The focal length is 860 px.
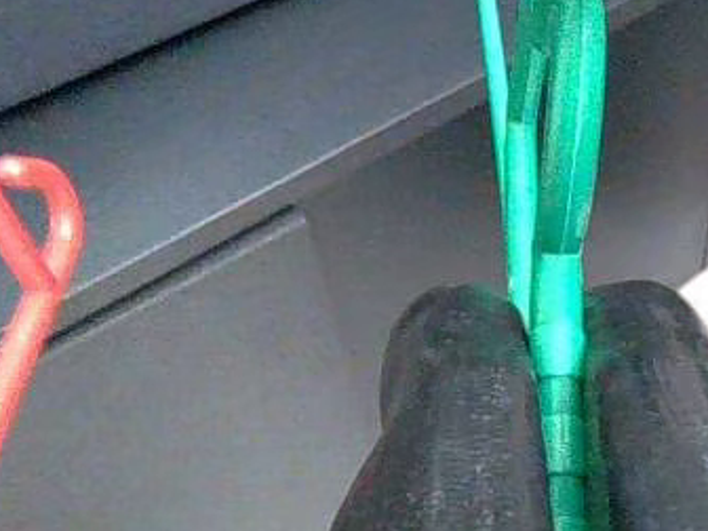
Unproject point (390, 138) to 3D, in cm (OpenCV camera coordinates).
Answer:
(2.0, -6.6, 44.5)

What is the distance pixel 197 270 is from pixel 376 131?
11.3cm

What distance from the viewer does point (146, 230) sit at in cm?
41.5

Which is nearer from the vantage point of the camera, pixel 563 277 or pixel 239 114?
pixel 563 277

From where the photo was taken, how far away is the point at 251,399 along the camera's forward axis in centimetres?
47.9

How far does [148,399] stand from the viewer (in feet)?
1.437

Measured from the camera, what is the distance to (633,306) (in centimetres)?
8.1

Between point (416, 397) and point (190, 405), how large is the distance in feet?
1.304

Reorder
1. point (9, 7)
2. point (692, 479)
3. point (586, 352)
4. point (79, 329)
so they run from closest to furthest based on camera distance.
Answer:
1. point (692, 479)
2. point (586, 352)
3. point (79, 329)
4. point (9, 7)

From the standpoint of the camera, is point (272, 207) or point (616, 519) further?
point (272, 207)

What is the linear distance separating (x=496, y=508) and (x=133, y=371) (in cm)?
38.3

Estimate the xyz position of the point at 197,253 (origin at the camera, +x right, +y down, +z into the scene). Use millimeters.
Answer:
(-72, -5, 415)

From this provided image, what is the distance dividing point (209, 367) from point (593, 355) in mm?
384

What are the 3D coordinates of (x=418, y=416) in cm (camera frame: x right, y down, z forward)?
(0.5, 1.2, 7.0)

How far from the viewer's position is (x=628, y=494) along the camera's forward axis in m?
0.061

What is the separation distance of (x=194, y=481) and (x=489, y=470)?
45.0cm

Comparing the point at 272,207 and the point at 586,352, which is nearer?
the point at 586,352

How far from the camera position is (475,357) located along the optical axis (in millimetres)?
75

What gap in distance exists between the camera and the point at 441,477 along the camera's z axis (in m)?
0.063

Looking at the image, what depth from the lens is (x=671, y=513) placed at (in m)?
0.058

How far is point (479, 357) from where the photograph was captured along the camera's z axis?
7.5 centimetres

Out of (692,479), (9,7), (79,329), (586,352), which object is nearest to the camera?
(692,479)
